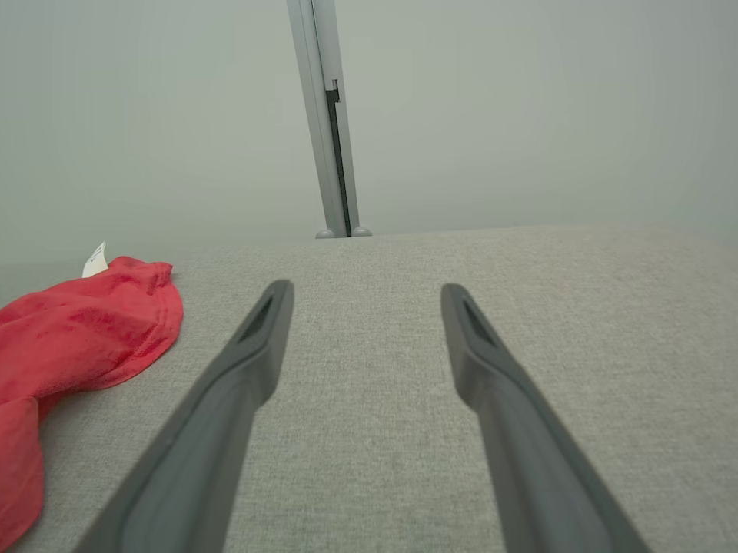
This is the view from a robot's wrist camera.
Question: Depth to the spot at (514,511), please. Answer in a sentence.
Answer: The z-distance from the camera to the spot at (514,511) is 6.1 centimetres.

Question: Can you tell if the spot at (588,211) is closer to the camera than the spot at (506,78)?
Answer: No

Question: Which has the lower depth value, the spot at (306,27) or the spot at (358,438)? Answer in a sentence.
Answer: In this photo, of the spot at (306,27) and the spot at (358,438), the one closer to the camera is the spot at (358,438).

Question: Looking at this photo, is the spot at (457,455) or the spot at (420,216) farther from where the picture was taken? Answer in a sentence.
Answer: Between the spot at (420,216) and the spot at (457,455), the one that lies farther from the camera is the spot at (420,216).

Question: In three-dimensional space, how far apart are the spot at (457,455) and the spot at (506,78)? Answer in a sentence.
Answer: The estimated distance from the spot at (506,78) to the spot at (457,455) is 56.6 centimetres.

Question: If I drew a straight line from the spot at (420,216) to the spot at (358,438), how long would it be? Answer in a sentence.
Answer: A string stretched from the spot at (420,216) to the spot at (358,438) would measure 54.2 centimetres.

